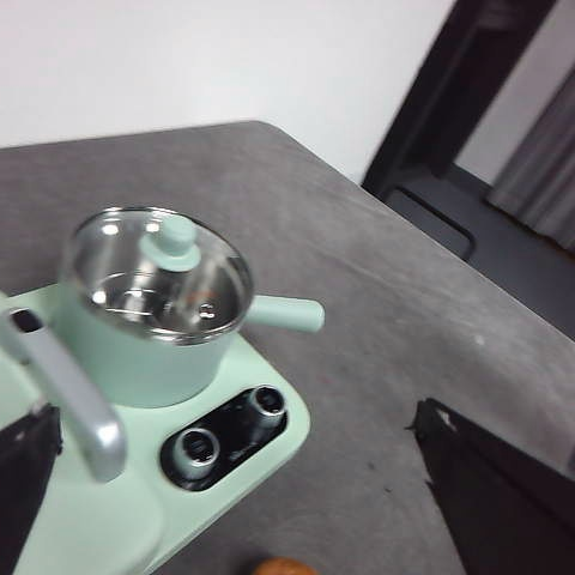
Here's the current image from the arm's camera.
Comparing the real sizes of the knob at (197, 446) and the lid at (151, 270), the larger is the lid.
To get to the spot where the knob at (197, 446) is, the lid at (151, 270) should go, by the camera's axes, 4 cm to the right, 13 cm down and 2 cm back.
From the knob at (197, 446), the spot where the mint-green steamer pot at (140, 324) is lies, in the camera's frame, 4 cm to the left, 9 cm up and 2 cm back.
